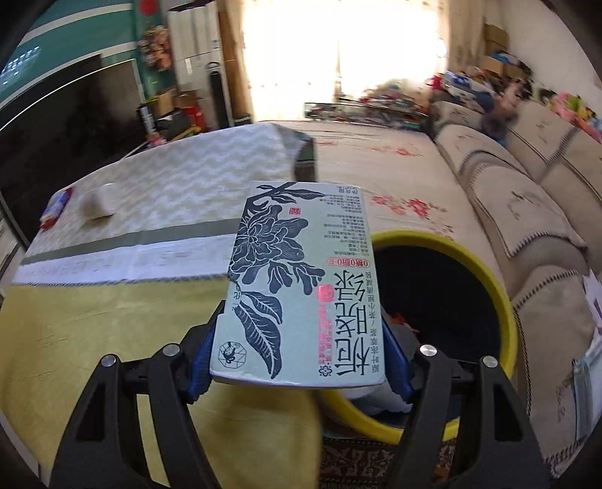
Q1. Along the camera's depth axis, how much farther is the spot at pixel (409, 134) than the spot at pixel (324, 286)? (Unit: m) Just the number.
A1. 1.7

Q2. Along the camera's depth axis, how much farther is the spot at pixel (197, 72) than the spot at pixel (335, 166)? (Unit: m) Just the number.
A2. 0.3

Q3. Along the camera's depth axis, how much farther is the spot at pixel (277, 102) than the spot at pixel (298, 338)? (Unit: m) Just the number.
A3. 2.3

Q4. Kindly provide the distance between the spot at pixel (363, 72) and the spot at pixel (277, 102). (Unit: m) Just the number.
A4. 1.1

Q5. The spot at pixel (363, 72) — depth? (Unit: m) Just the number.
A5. 1.9

